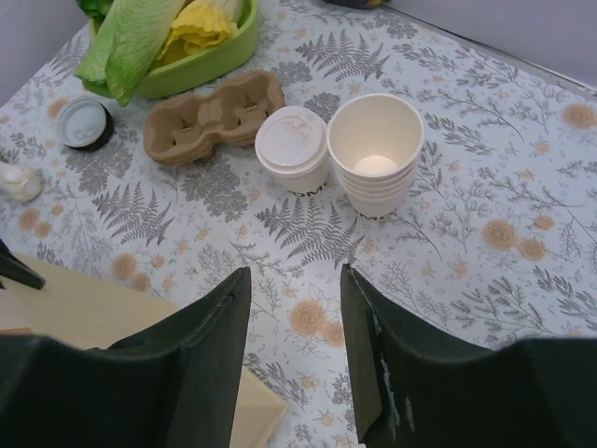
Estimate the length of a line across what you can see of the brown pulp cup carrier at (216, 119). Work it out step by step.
True size: about 21.6 cm
Edge pixels: (144, 145), (283, 96)
Size in the image = sqrt((283 - 144)^2 + (145 - 96)^2) = 147 px
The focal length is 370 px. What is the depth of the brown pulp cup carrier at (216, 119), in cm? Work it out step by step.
Depth = focal length * true size / size in the image = 370 * 21.6 / 147 = 54.4 cm
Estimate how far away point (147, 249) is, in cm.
55.0
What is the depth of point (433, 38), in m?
0.570
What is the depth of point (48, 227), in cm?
59.9
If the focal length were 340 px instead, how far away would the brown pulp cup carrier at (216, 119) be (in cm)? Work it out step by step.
Depth = focal length * true size / size in the image = 340 * 21.6 / 147 = 50.0 cm
